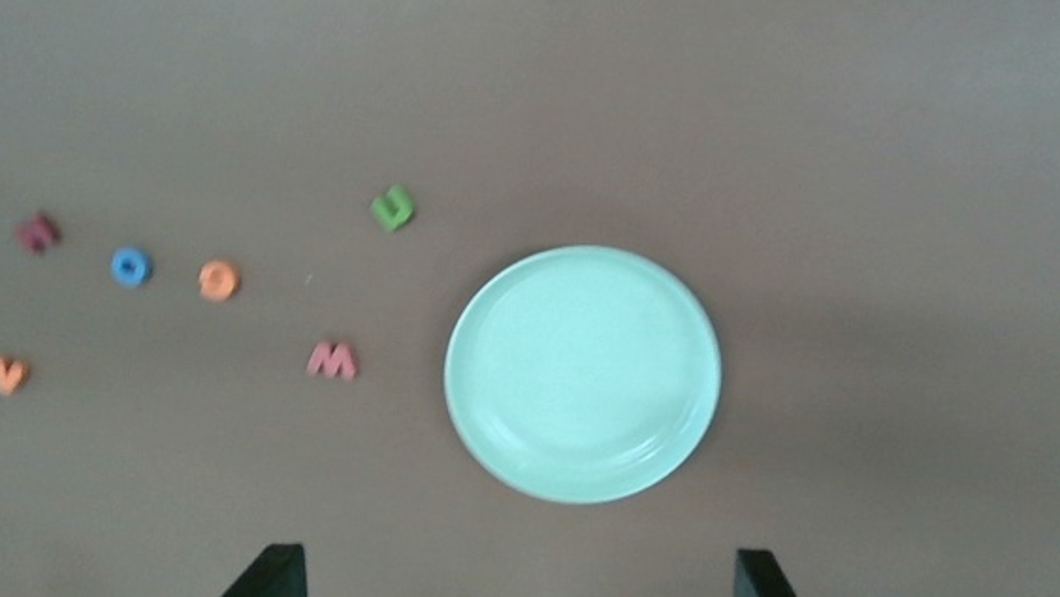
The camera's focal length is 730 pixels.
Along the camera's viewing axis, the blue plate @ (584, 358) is 545 mm out.
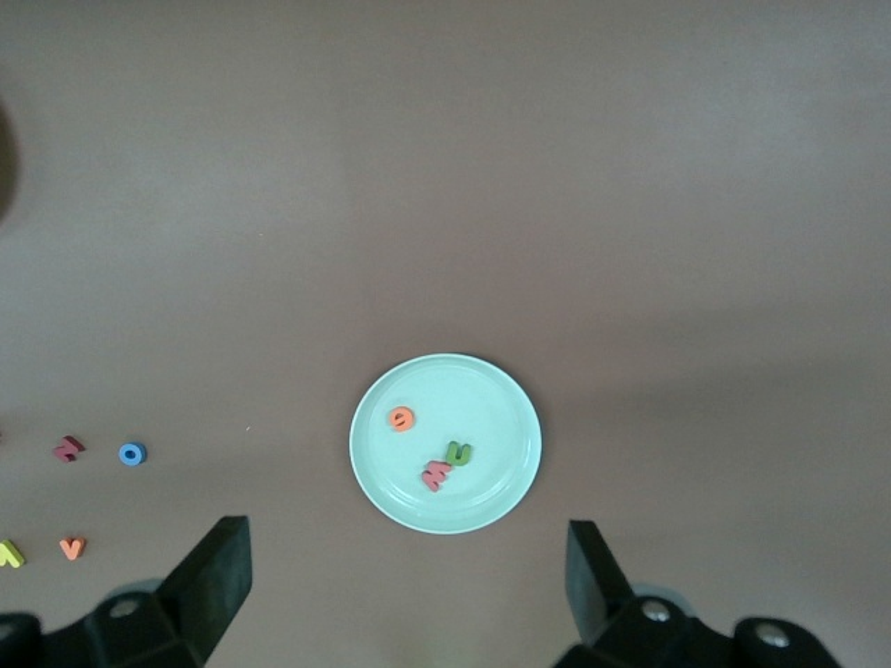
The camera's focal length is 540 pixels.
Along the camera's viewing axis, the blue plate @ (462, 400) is 567 mm out.
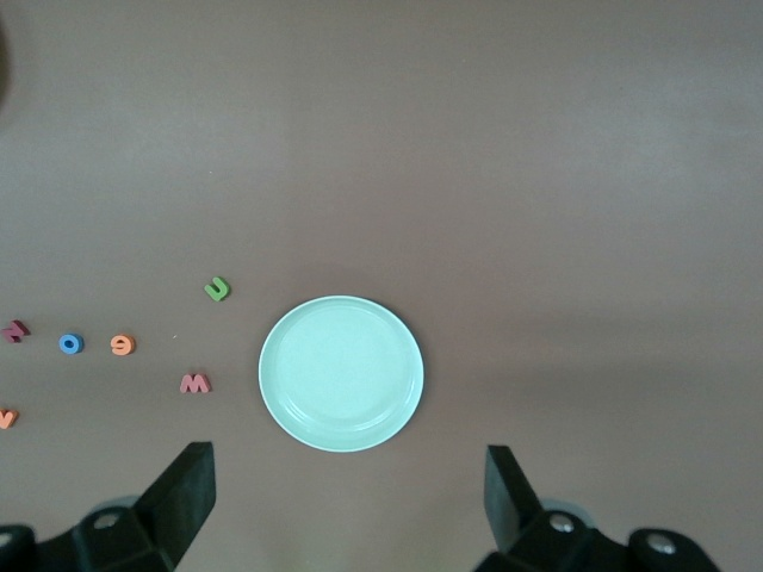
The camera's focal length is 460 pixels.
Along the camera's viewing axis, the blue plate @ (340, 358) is 571 mm out.
